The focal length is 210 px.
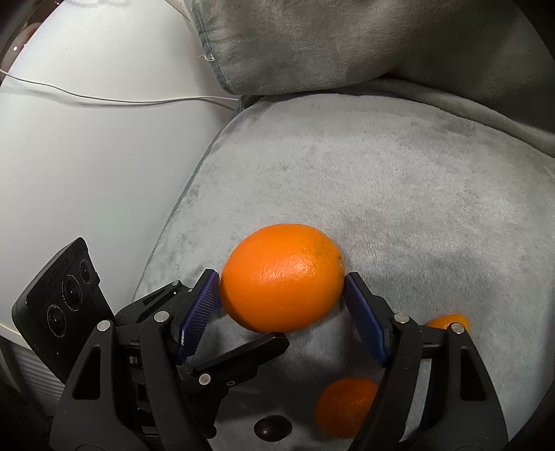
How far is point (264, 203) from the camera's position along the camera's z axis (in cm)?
19.4

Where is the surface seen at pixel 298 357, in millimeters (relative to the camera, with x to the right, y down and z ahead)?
(13, 94, 123)

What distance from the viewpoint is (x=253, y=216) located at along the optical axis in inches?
7.69

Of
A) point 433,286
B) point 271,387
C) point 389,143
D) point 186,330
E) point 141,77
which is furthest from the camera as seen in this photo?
point 141,77

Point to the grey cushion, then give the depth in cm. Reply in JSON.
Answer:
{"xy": [399, 194], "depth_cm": 13.0}

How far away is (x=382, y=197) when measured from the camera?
0.136 metres

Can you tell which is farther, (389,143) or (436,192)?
(389,143)

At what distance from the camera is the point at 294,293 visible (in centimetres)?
9.7

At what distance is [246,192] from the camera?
8.43 inches

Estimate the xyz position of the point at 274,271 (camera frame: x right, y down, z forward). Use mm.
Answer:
(-2, 25, 101)

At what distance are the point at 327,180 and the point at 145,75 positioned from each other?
0.271 meters

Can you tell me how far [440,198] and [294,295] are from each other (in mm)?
112

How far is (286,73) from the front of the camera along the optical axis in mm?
202

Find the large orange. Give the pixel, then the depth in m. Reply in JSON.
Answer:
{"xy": [283, 278], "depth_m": 0.099}

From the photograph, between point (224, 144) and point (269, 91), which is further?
point (224, 144)

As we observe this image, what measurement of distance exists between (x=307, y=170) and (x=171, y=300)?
0.513ft

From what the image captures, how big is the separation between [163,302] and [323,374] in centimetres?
13.7

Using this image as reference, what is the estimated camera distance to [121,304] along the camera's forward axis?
0.280 meters

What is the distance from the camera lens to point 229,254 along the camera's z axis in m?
0.193
